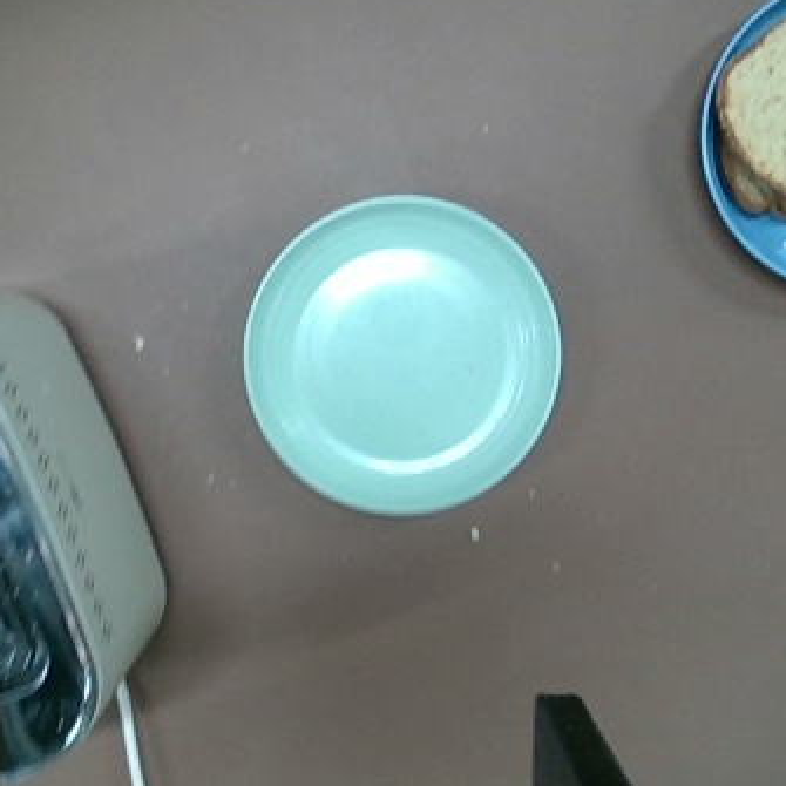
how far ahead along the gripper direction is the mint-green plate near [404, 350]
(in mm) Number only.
430

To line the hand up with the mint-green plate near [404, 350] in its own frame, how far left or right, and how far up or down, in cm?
6.0 to the right and 3.8 up

